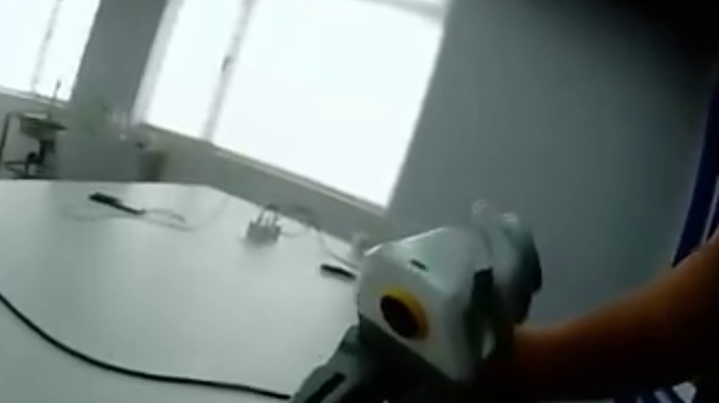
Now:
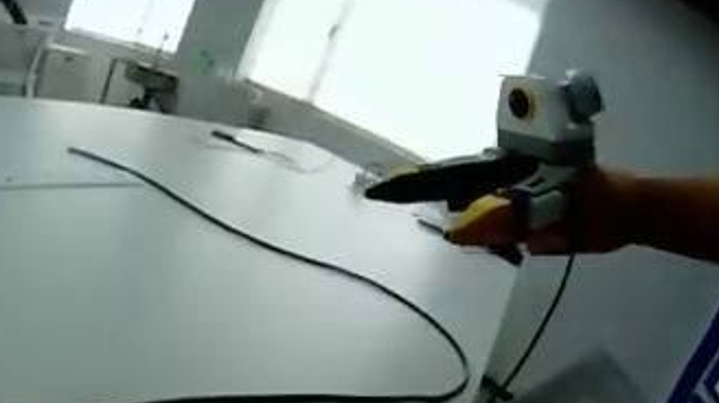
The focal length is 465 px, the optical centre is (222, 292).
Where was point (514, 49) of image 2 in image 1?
[415, 65]
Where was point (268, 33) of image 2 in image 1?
[161, 73]
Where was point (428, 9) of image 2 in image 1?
[323, 31]
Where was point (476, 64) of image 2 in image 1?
[378, 85]
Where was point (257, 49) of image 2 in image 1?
[151, 90]
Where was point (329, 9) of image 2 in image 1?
[222, 40]
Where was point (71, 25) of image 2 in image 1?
out of view
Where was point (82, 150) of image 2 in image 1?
out of view
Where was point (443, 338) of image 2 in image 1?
out of view
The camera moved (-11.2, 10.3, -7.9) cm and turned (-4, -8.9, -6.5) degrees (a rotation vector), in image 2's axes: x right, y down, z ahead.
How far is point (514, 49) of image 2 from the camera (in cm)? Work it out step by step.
In image 1: (415, 65)
Lens distortion: too large to triangulate
Depth by eye ≈ 197.2 cm
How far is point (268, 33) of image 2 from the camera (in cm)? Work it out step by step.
In image 1: (161, 73)
Lens distortion: too large to triangulate
Depth by eye ≈ 299.3 cm
